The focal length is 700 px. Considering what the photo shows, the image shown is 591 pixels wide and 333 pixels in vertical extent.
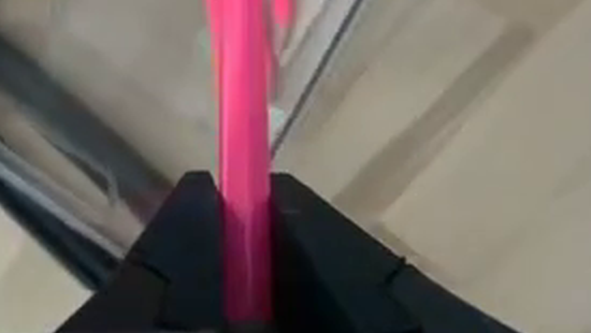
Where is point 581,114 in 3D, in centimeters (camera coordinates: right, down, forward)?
(11.3, -2.2, 30.2)

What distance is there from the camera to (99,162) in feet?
1.177

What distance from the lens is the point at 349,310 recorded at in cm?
6.8

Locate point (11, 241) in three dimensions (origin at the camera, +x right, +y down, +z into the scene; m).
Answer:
(-0.169, 0.046, 0.398)

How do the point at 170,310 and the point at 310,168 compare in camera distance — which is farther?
the point at 310,168

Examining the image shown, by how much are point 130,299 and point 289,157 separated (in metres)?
0.277

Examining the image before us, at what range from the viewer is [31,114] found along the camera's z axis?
1.179 ft

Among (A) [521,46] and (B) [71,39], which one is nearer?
(A) [521,46]

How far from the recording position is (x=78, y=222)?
1.231 feet

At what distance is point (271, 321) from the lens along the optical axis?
3.70 inches

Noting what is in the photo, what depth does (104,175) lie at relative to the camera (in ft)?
1.179

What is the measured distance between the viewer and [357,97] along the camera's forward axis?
325 millimetres

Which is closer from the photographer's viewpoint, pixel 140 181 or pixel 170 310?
pixel 170 310

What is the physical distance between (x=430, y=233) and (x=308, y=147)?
0.067 meters

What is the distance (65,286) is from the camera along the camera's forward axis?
0.396 m

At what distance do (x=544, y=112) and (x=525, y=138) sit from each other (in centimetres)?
1.3

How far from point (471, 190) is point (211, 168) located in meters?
0.123

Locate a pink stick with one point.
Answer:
(239, 52)
